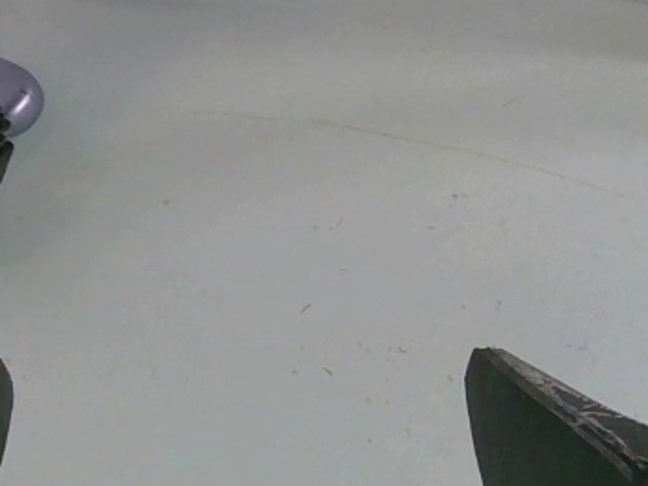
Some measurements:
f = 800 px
How far from the camera would you say the point at [424, 438] is in metres? Tell me briefly.

It's 0.404 m away.

Depth of the point at [349, 221] from the viewer in metres? Tell me briefly.

Approximately 0.460 m.

is the point at [364, 154] closer than 0.9 m to the camera
Write 1 for yes and 0 for no.

1

Please compute the straight-line distance between the point at [424, 438] and the point at [233, 288]. (Unit: metres) Tell me briefly.

Just about 0.131 m.

Say the depth of the point at [233, 288]. (Unit: metres) Tell me briefly.

Close to 0.444 m.

Could you estimate how far the point at [140, 199] is from the camera in metres? Tell me briefly.

Roughly 0.472 m.

Estimate, in the real 3D scene, the distance from the point at [140, 199] to the point at [145, 158]. (Unit: metres) Tell me briefly.

Approximately 0.029 m.

Check whether the distance from the camera to the point at [136, 21] is below 1 m. Write 1 for yes and 0 for no.

1

